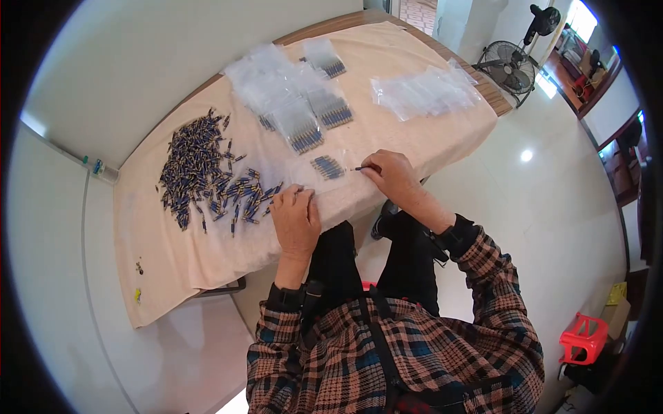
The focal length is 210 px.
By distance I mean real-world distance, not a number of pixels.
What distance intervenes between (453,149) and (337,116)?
0.885 feet

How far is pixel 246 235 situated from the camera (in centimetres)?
40.5

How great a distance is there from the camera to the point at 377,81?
0.426 m

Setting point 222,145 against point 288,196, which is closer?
point 288,196

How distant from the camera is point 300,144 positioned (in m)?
0.427

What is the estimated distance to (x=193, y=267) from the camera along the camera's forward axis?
1.291 feet

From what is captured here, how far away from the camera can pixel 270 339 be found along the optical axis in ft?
1.043

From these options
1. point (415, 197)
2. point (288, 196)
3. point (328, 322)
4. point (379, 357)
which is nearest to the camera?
point (379, 357)

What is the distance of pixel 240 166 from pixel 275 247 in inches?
8.06

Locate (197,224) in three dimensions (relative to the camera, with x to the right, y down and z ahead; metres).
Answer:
(-0.315, 0.032, 0.425)

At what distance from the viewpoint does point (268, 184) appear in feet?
1.386

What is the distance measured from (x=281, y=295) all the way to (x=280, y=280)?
0.029 metres

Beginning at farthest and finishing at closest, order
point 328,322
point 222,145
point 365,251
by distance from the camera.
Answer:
point 365,251
point 222,145
point 328,322

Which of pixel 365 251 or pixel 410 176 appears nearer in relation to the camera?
pixel 410 176

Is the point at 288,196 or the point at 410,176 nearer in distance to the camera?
the point at 410,176

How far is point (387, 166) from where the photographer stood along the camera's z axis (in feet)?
1.067

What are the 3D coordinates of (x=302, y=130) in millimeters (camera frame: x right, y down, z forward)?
(-62, -172, 429)

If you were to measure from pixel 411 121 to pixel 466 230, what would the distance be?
252 mm

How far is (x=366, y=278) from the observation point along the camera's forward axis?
1.057m

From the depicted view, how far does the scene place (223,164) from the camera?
0.457 m

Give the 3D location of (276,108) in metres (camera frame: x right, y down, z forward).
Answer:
(-0.120, -0.221, 0.411)

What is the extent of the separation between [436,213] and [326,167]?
0.222 meters

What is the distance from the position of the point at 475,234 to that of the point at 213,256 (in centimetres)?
51.2
